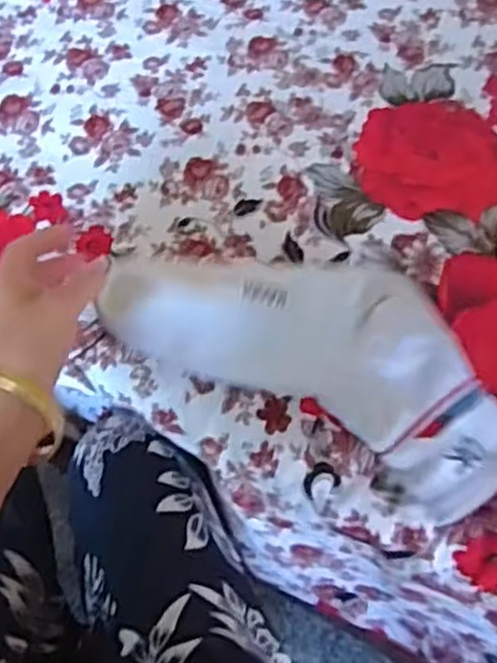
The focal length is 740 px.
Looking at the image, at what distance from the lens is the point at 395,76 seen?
2.099ft

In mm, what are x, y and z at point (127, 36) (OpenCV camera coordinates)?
(-110, -270, 636)

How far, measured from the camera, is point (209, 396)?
0.51 meters

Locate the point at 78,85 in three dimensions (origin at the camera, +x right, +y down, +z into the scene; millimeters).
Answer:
(-148, -215, 610)

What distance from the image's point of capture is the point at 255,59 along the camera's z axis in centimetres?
63.1

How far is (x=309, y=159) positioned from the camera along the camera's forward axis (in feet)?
1.94

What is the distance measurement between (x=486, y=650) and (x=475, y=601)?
0.12 m

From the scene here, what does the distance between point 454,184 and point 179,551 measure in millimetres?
340

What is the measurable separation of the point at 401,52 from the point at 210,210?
245 millimetres

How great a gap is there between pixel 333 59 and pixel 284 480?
36.4 centimetres

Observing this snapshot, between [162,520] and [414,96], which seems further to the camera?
[414,96]

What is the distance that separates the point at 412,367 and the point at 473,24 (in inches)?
14.71

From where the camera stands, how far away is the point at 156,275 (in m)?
0.47

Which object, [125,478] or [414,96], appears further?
[414,96]

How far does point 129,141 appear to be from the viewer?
23.19 inches

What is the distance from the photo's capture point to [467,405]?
1.555 feet

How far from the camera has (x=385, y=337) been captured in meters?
0.49

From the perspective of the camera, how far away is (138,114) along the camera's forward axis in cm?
60.2

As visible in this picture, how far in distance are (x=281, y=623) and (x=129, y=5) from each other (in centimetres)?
69.2

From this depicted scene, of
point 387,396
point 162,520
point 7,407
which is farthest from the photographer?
point 162,520

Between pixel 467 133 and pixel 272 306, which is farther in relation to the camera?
pixel 467 133

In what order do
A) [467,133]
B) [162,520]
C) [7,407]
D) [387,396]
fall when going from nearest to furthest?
[7,407] → [387,396] → [162,520] → [467,133]

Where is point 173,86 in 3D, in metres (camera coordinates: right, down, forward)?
(-0.064, -0.212, 0.615)
